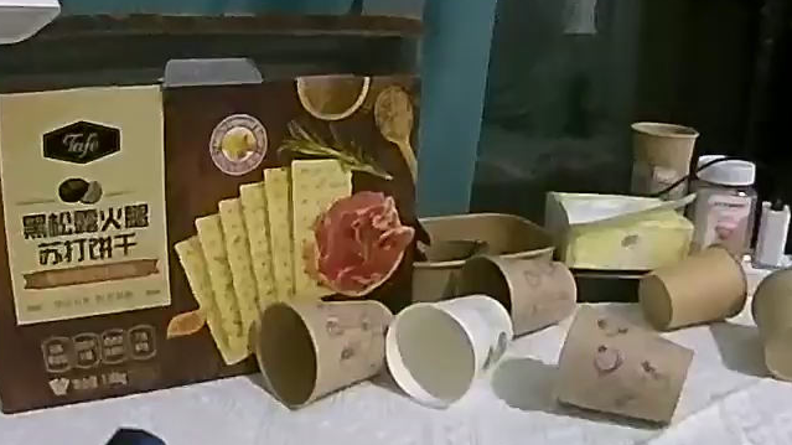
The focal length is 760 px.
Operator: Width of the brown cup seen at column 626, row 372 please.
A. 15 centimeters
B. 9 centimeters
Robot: B. 9 centimeters
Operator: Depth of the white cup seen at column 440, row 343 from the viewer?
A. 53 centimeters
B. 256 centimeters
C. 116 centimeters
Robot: A. 53 centimeters
